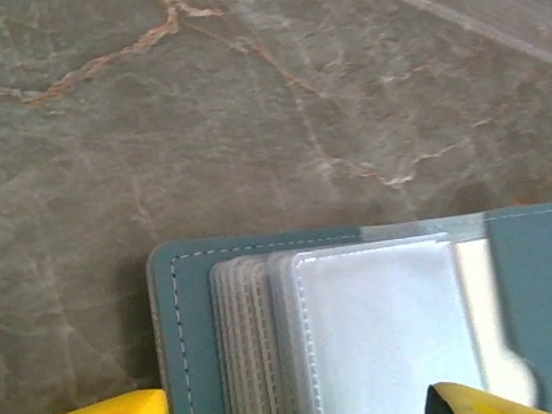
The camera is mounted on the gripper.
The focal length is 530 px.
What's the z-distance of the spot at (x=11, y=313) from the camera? 3.7 inches
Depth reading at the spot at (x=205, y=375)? 4.1 inches
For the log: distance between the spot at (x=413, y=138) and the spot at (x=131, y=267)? 3.7 inches
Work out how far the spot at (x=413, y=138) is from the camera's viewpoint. 6.3 inches
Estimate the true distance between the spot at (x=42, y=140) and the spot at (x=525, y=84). 6.9 inches
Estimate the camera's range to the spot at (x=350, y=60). 6.0 inches
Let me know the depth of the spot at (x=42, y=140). 4.1 inches
